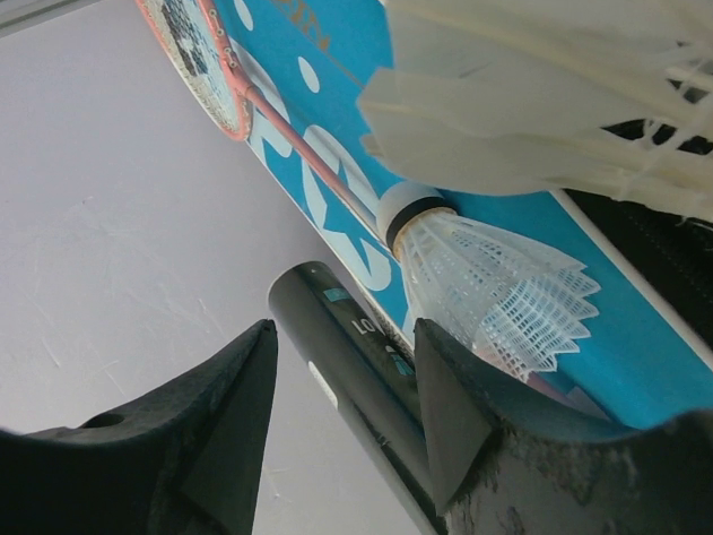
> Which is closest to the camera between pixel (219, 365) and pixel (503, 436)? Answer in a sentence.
Of pixel (219, 365) and pixel (503, 436), the camera is closer to pixel (503, 436).
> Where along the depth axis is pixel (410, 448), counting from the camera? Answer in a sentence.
From the look of it, pixel (410, 448) is 32.4 cm from the camera.
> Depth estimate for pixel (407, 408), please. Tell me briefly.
Pixel (407, 408) sits 33.8 cm from the camera.
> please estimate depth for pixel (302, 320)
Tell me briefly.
Measured from the camera, pixel (302, 320) is 39.5 cm away.
